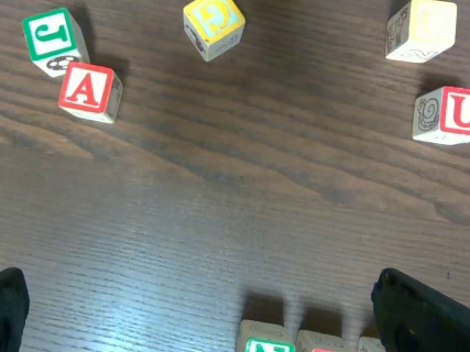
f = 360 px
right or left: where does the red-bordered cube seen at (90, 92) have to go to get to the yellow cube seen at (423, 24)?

right

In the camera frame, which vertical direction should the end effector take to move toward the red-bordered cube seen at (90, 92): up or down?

up

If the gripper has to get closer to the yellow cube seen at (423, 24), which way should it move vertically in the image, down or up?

up

